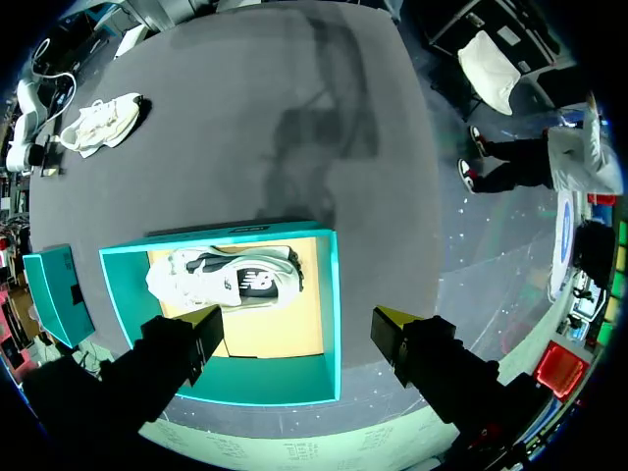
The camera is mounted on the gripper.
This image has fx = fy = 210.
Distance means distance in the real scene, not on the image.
The estimated distance from the spot at pixel [218, 297] to the spot at pixel [157, 104] is 17.3 in.
The distance between the lens and the spot at pixel [349, 384] is 47.8 in.
The vector from the spot at pixel [349, 384] to the spot at pixel [392, 155] has a length of 60.0 in.
Seen from the camera, of the spot at pixel [371, 407] and the spot at pixel [392, 155] the further one is the spot at pixel [371, 407].
Along the camera's viewing axis, the spot at pixel [157, 104] is 12.1 in out.
Seen from the camera, the spot at pixel [218, 297] lies at a depth of 11.0 in.
In this image, the depth of the spot at pixel [283, 324] is roughly 15.2 in.
The segment joining the spot at pixel [371, 407] and the spot at pixel [283, 324] has a length of 68.9 in.
